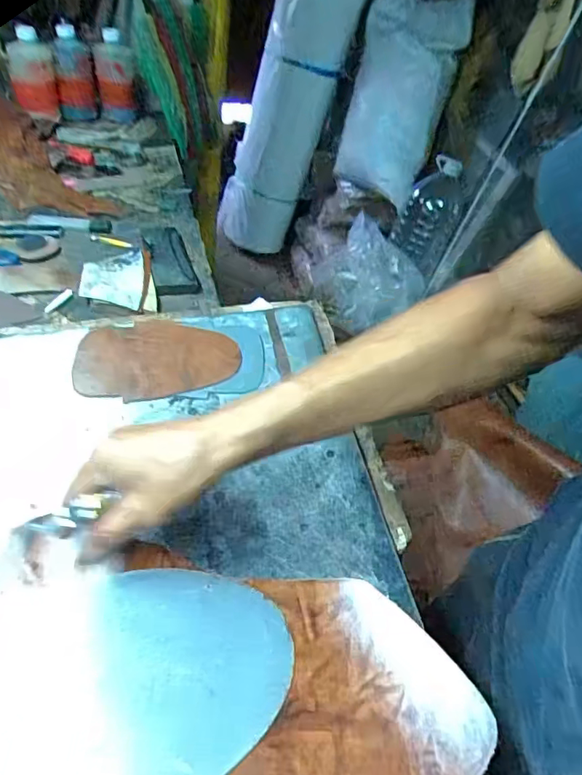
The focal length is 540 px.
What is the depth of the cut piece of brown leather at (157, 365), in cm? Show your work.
Edges: (71, 370), (239, 346)
Physical size ≈ 17.4 cm
Size in the image = √((239 − 71)² + (370 − 346)²) = 170 px
Depth = focal length × physical size ÷ size in the image = 540 × 17.4 ÷ 170 = 55.3 cm
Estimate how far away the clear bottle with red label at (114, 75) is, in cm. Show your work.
Edges: (110, 27), (120, 123)
Physical size ≈ 18.2 cm
Size in the image = √((120 − 110)² + (123 − 27)²) = 97 px
Depth = focal length × physical size ÷ size in the image = 540 × 18.2 ÷ 97 = 101.3 cm
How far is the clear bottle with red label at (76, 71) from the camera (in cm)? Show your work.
Edges: (66, 22), (81, 121)
Physical size ≈ 18.4 cm
Size in the image = √((81 − 66)² + (121 − 22)²) = 100 px
Depth = focal length × physical size ÷ size in the image = 540 × 18.4 ÷ 100 = 99.4 cm
